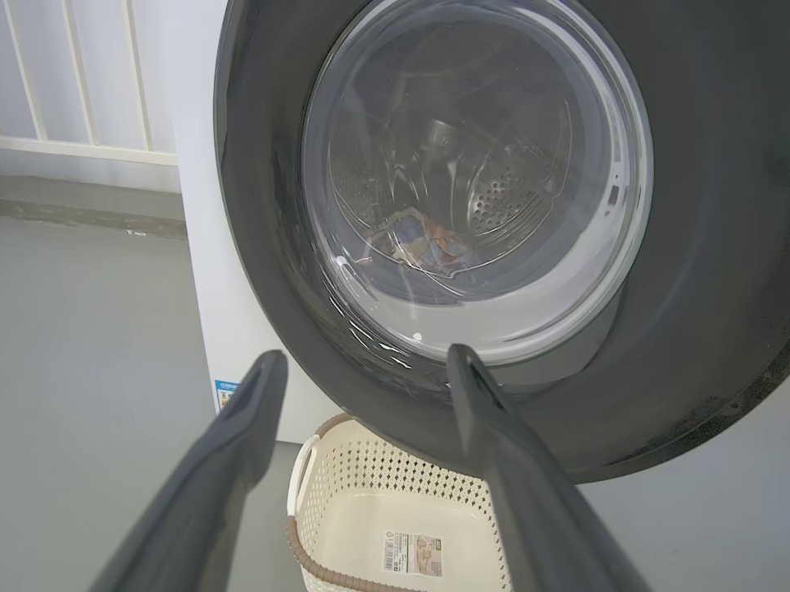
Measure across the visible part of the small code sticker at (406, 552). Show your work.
Real span ≈ 7.3 cm
Opposite edges: (383, 550), (441, 557)
Apparent span = sqrt((441 - 383)^2 + (557 - 550)^2) = 58 px
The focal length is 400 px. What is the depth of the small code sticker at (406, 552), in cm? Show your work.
Distance from the camera = focal length * real span / apparent span = 400 * 7.3 / 58 = 50.3 cm
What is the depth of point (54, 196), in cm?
119.8
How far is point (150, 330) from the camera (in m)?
0.835
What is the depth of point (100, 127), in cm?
113.9
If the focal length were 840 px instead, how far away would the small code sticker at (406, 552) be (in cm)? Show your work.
Distance from the camera = focal length * real span / apparent span = 840 * 7.3 / 58 = 105.7 cm
